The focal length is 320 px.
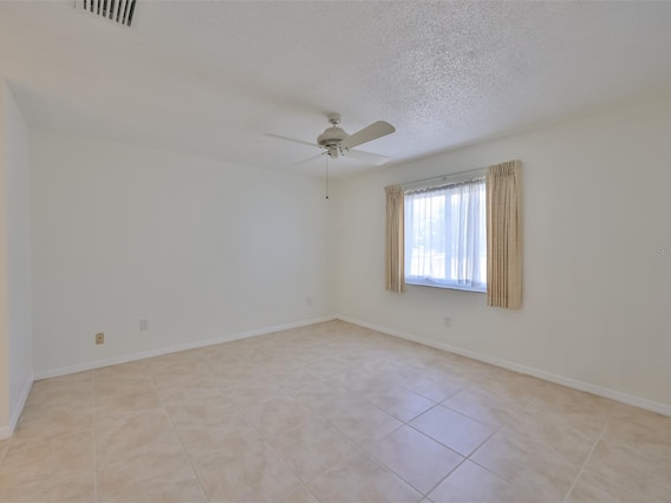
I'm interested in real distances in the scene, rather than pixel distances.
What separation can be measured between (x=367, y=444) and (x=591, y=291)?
2345mm

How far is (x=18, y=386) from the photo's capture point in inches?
92.4

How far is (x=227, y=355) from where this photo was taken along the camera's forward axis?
3.66m

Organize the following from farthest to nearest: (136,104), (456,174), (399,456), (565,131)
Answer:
(456,174)
(565,131)
(136,104)
(399,456)

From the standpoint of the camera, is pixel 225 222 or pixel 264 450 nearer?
pixel 264 450

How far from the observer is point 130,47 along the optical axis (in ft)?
5.87

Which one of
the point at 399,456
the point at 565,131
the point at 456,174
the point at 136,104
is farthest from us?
the point at 456,174

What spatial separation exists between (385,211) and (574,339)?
2.58 meters

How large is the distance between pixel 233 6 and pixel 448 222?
121 inches

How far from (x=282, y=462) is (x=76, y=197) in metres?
3.20

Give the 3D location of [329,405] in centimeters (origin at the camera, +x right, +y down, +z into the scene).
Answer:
(-6, 124, 259)

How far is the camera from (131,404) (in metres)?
2.53

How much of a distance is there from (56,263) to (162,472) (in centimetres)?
247

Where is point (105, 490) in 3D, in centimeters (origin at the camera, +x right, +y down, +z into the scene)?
(-122, 126, 165)

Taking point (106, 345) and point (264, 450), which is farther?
point (106, 345)

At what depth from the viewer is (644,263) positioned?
2.65 metres

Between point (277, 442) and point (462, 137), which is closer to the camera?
point (277, 442)

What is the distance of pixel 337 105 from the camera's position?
100 inches

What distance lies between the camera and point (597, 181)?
285 cm

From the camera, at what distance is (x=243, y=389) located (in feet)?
9.34

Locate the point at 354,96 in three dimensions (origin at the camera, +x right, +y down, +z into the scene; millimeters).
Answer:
(138, -1153, 2402)

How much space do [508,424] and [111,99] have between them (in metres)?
3.80

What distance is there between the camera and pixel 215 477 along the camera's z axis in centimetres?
177
